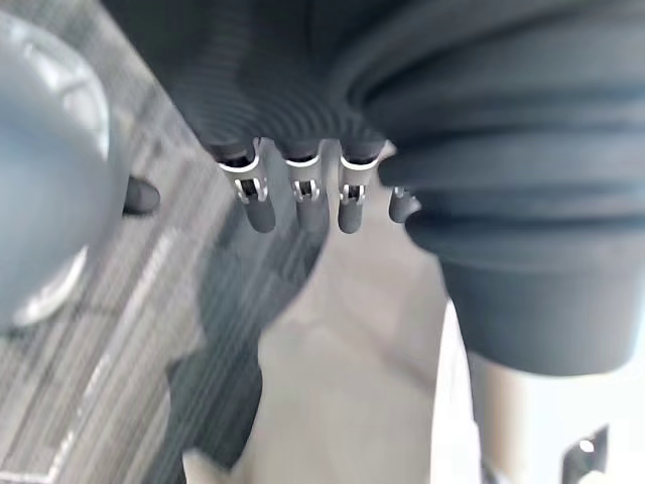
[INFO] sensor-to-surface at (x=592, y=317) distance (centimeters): 6.0
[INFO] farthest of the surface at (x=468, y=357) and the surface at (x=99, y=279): surface at (x=99, y=279)
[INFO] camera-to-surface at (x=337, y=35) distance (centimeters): 5.3
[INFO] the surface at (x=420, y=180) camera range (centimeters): 6.2
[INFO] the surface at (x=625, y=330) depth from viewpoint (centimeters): 6.1
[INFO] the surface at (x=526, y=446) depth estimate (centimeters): 8.0
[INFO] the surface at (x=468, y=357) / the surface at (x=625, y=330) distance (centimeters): 3.3
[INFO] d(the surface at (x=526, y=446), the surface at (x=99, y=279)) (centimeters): 57.7
